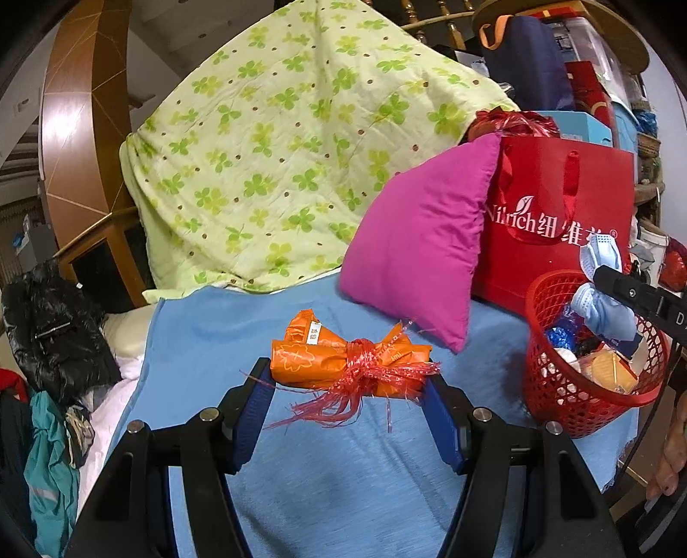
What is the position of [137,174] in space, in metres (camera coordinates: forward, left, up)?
(0.763, 0.826, 0.439)

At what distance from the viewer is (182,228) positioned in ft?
2.677

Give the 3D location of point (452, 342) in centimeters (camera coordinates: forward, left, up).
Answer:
(39.9, -17.9, -10.3)

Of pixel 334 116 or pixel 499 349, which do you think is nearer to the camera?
pixel 499 349

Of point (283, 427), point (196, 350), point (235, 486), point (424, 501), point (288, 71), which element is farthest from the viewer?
point (288, 71)

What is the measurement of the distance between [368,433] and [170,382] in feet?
1.479

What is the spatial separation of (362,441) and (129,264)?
1.023 m

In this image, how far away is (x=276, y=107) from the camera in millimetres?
878

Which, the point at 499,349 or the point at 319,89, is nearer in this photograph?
the point at 499,349

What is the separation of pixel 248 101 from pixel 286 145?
0.871ft

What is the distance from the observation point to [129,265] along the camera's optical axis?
2.546 feet

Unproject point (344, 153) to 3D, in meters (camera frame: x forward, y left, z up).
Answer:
(0.844, -0.003, 0.436)

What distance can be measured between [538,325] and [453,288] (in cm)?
18.7

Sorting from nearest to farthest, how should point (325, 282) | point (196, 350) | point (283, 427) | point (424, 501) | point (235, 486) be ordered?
1. point (424, 501)
2. point (235, 486)
3. point (283, 427)
4. point (196, 350)
5. point (325, 282)

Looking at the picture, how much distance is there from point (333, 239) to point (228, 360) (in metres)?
0.590

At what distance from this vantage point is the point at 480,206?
392 mm

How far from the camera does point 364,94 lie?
67.7cm

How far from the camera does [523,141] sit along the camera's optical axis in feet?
1.096

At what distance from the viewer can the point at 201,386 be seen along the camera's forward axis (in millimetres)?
440

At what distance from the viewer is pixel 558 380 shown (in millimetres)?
185

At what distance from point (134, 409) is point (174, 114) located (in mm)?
1103

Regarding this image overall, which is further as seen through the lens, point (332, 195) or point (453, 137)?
point (332, 195)

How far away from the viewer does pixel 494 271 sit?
17.71 inches
